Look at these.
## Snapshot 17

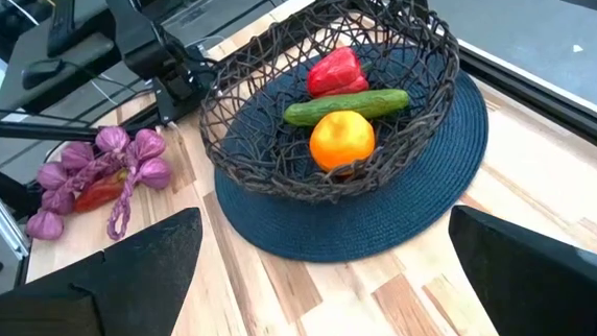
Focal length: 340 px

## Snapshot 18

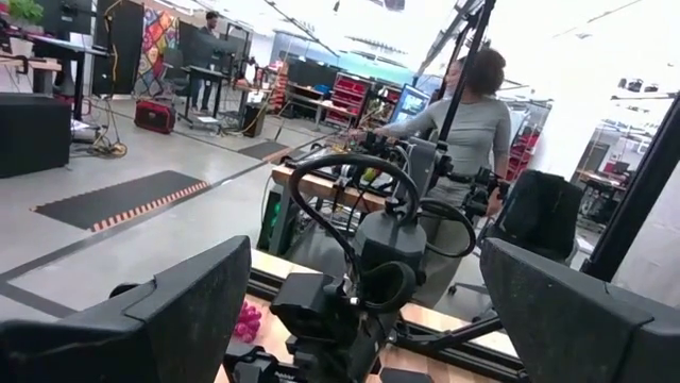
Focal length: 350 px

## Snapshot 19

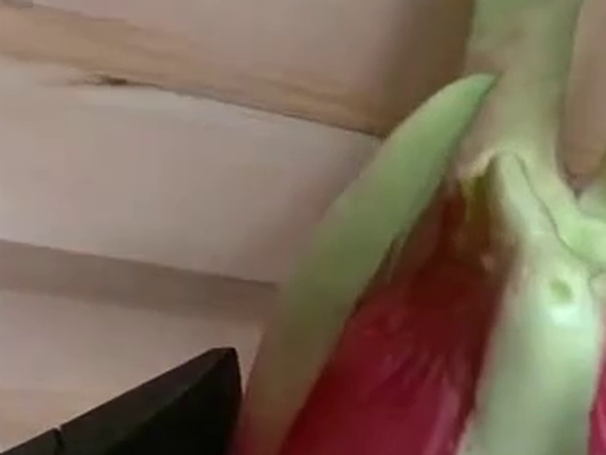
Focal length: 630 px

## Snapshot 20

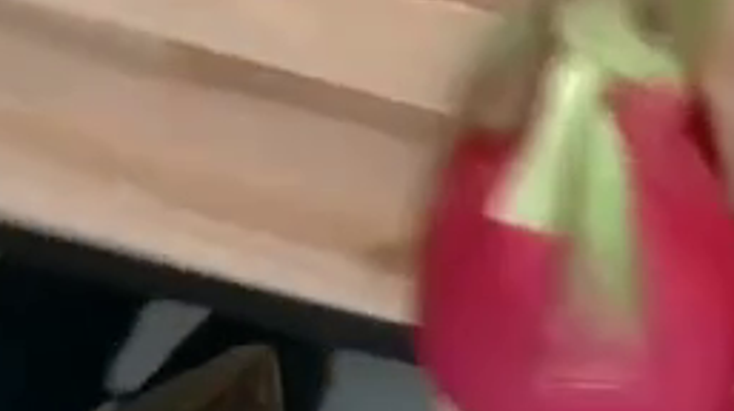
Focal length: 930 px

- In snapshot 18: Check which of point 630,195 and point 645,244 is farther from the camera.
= point 645,244
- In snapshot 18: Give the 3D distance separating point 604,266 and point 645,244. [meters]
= 2.571
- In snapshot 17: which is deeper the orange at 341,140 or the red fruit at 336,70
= red fruit
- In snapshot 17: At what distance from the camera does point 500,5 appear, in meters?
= 1.785
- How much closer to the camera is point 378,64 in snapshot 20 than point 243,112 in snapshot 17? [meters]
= 0.305
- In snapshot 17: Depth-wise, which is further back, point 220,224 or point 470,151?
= point 220,224
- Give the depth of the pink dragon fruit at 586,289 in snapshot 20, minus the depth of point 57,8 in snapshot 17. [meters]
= -0.892
